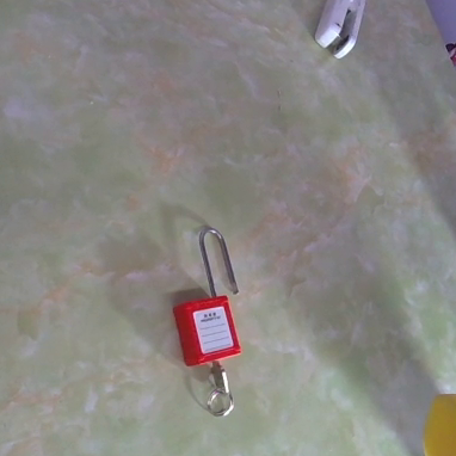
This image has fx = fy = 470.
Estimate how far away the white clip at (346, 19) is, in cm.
55.7
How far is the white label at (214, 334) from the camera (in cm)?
34.4
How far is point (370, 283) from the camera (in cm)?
46.1
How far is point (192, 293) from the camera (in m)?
0.366
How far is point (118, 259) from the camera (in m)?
0.346
